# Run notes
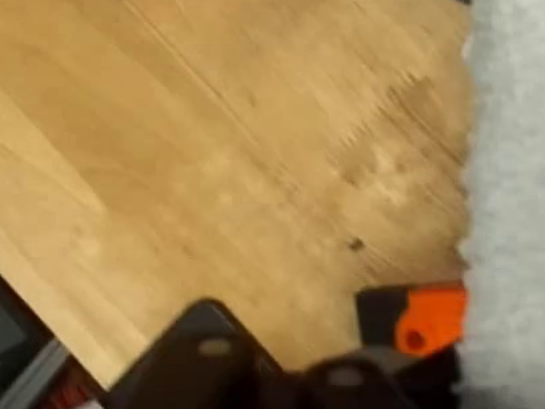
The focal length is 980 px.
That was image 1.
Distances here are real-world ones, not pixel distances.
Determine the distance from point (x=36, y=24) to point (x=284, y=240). around 6.1in
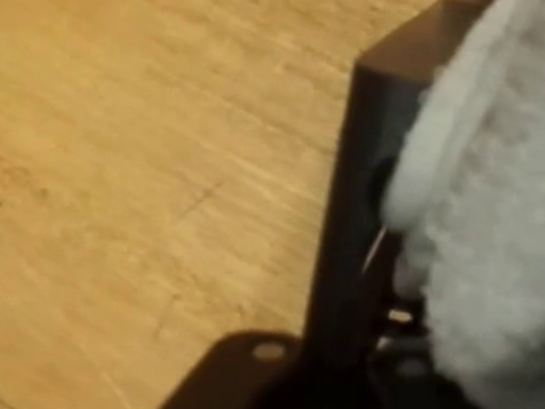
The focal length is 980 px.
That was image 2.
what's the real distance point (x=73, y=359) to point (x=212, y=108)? around 3.6in
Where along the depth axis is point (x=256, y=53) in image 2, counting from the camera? around 10.5in
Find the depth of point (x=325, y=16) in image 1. around 16.2in
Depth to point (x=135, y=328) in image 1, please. around 18.8in
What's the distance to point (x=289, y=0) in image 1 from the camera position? around 16.4in
